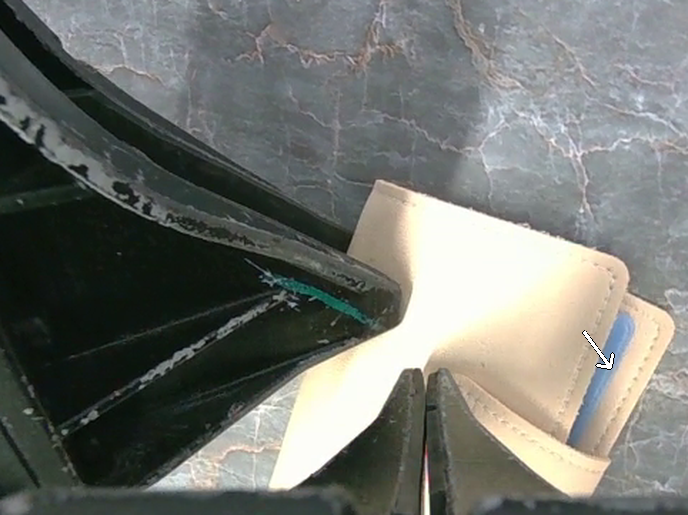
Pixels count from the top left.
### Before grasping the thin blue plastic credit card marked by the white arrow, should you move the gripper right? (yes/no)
yes

